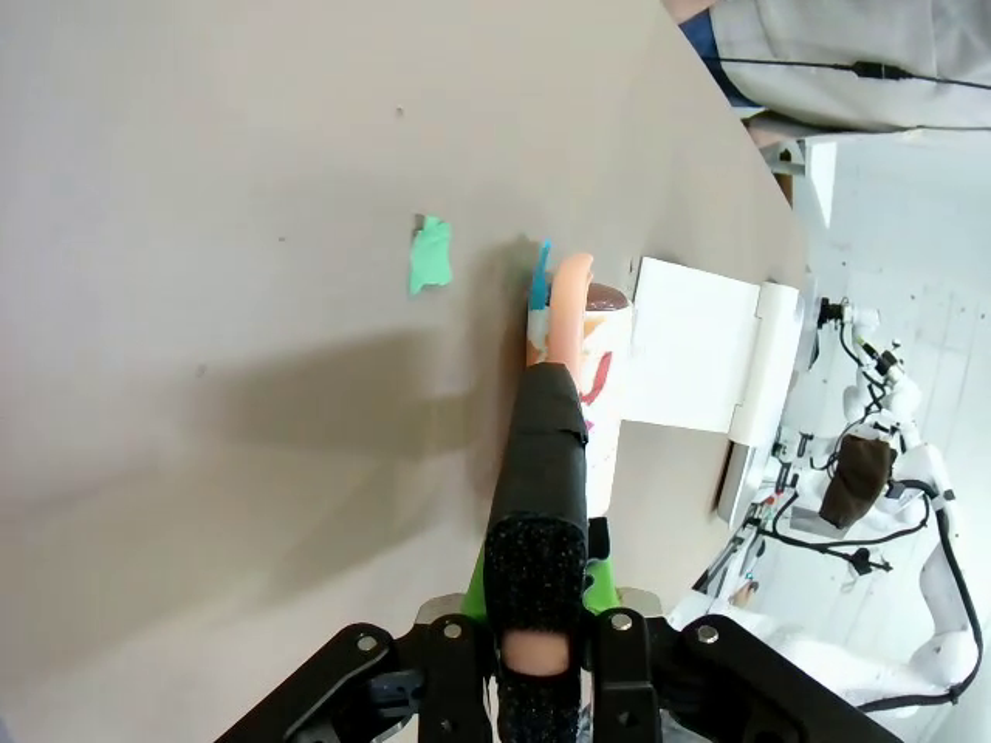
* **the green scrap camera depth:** 19 cm
